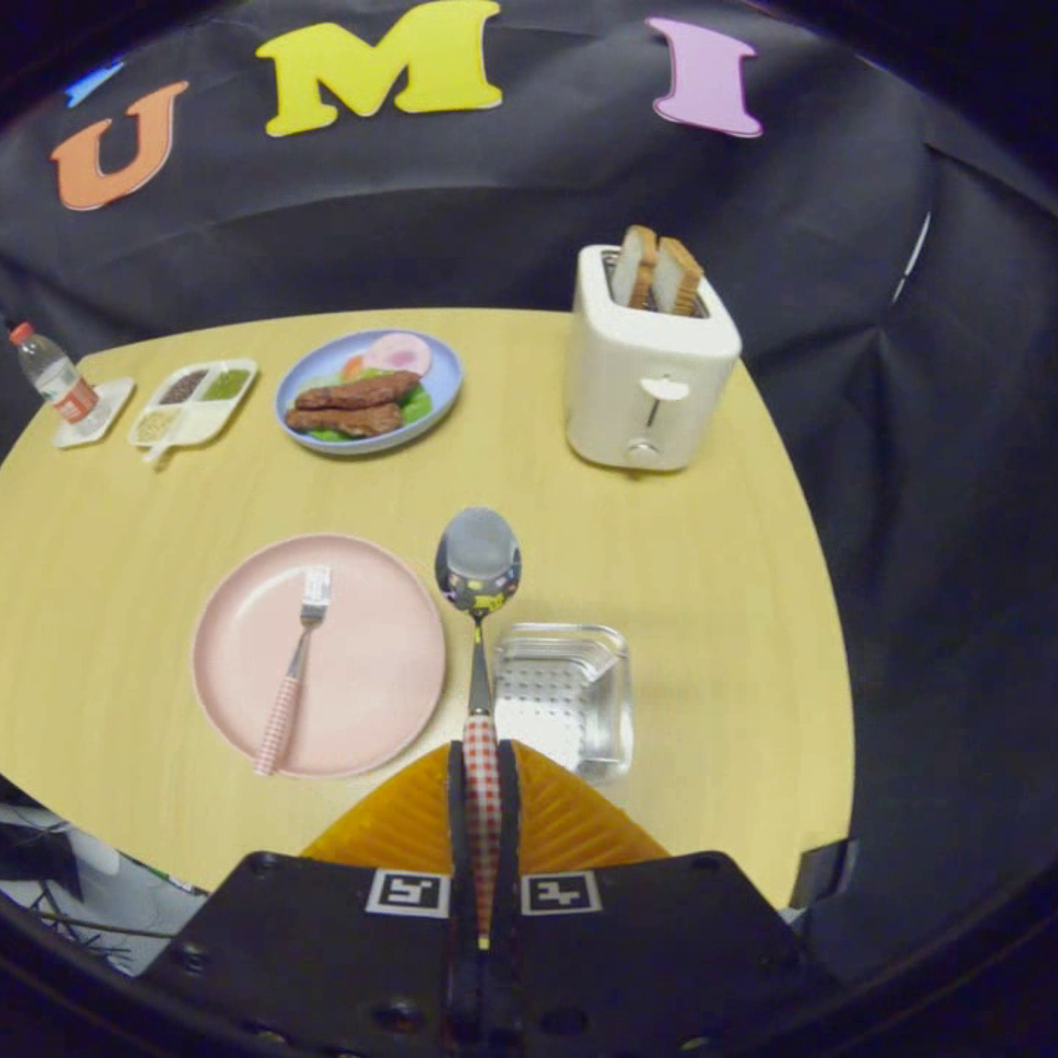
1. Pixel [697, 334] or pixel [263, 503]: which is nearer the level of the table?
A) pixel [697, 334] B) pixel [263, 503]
B) pixel [263, 503]
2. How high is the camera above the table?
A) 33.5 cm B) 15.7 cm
A) 33.5 cm
